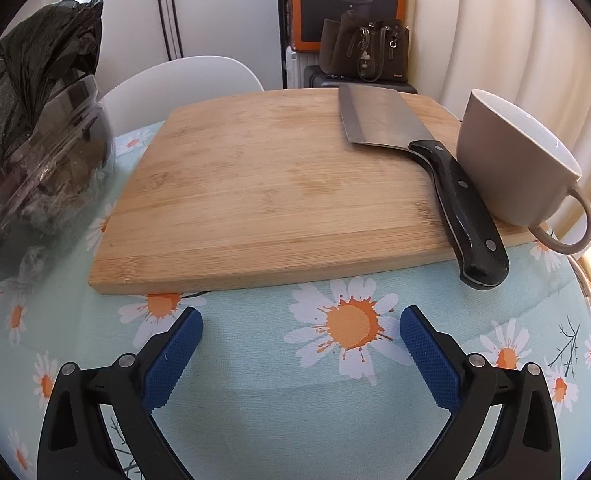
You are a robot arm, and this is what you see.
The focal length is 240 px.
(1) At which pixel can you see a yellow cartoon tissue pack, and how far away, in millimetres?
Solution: I can't see the yellow cartoon tissue pack here.
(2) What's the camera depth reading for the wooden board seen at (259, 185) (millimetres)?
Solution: About 149 mm.
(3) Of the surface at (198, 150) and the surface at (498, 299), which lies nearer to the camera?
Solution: The surface at (498, 299) sits closer.
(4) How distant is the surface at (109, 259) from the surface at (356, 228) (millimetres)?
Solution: Roughly 150 mm.
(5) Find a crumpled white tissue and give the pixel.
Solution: I'd need a view that shows the crumpled white tissue, and this one doesn't.
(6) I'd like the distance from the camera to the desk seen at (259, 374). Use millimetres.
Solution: It's roughly 99 mm from the lens.
